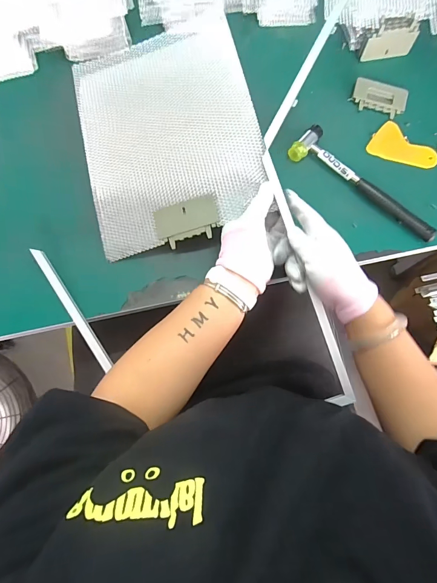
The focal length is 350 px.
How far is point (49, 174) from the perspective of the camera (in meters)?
0.50

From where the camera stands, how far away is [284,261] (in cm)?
44.7

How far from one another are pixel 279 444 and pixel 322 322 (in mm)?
190

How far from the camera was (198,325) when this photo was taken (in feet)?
1.27

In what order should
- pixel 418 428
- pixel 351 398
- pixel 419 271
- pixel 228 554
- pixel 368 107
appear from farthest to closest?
pixel 419 271 > pixel 368 107 > pixel 351 398 > pixel 418 428 > pixel 228 554

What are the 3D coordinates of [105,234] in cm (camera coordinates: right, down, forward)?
(-15.9, -8.0, 48.6)

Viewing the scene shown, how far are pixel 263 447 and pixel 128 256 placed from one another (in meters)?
0.32

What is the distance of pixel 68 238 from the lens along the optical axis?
19.40 inches

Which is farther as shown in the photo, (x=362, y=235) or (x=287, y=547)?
(x=362, y=235)

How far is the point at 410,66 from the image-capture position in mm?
583

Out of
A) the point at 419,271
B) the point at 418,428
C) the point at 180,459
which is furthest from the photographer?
the point at 419,271

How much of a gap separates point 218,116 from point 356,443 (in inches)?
17.12

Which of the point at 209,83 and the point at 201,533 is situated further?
the point at 209,83

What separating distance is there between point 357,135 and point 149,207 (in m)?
0.35

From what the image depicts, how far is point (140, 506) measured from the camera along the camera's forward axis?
22.5 centimetres

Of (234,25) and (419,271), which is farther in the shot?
(419,271)

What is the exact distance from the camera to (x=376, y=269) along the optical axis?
1.26 metres

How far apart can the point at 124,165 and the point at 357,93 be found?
390 millimetres

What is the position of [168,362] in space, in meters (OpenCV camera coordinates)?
(-0.054, 0.077, 0.375)

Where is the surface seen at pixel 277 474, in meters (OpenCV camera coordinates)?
(0.044, 0.137, 0.259)

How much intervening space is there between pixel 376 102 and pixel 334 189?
0.17 metres

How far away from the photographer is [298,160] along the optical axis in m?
0.53

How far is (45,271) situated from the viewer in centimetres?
46.8
